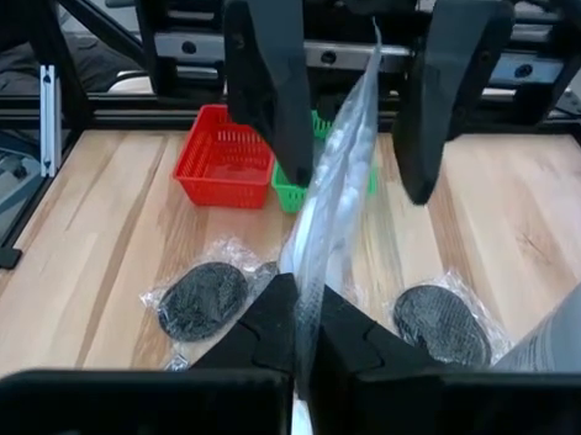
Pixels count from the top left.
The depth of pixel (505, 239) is 0.467 meters.
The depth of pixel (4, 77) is 1.053 meters.
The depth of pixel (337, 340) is 0.070 meters.
